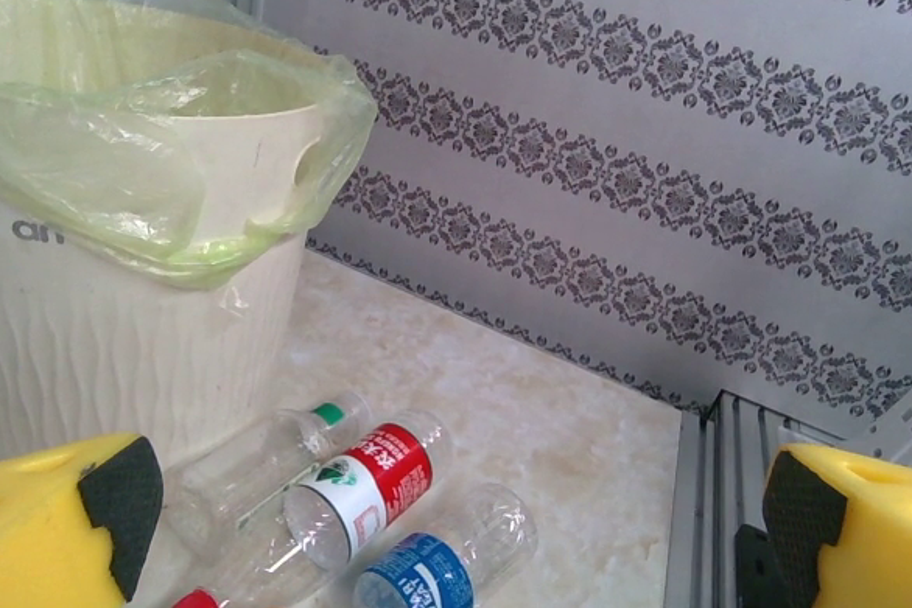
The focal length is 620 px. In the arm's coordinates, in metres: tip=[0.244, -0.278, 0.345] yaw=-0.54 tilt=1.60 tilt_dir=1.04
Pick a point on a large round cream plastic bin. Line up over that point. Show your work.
Large round cream plastic bin: pixel (84, 349)
Going straight down, the gripper lands: below the picture
Gap right in the picture ~ -0.174 m
Gap up in the picture ~ 0.211 m
Picture right, in the arm's axes = (cos(yaw), sin(yaw)) = (cos(-0.54), sin(-0.54)) = (0.858, -0.514)
Picture up, in the arm's axes = (-sin(yaw), cos(yaw)) = (0.514, 0.858)
Move = gap right * picture right + gap up * picture up = -0.174 * (0.858, -0.514) + 0.211 * (0.514, 0.858) = (-0.041, 0.270) m
New position = tip + move = (0.244, -0.278) + (-0.041, 0.270) = (0.203, -0.008) m
Length of the move = sqrt((-0.041)**2 + 0.270**2) = 0.273 m
Already lined up (within 0.02 m)? 0.273 >= 0.02, so no
